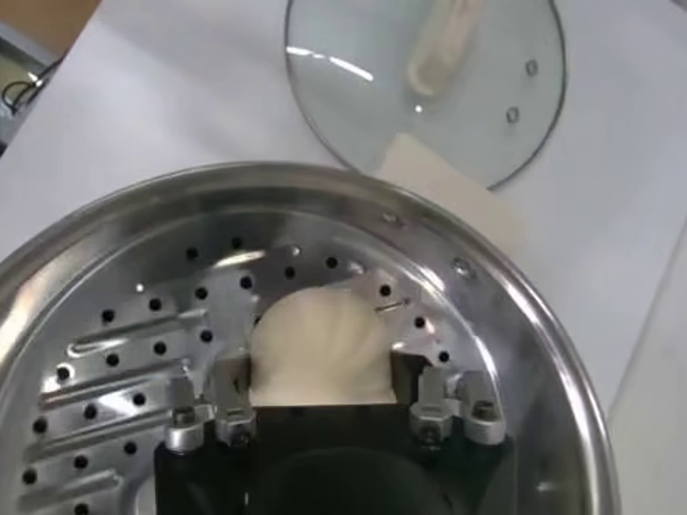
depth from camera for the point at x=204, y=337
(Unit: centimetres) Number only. 26.4
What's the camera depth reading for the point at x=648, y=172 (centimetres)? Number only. 50.3
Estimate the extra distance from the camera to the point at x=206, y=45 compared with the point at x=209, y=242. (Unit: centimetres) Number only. 14.2
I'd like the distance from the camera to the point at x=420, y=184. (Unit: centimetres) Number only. 42.2
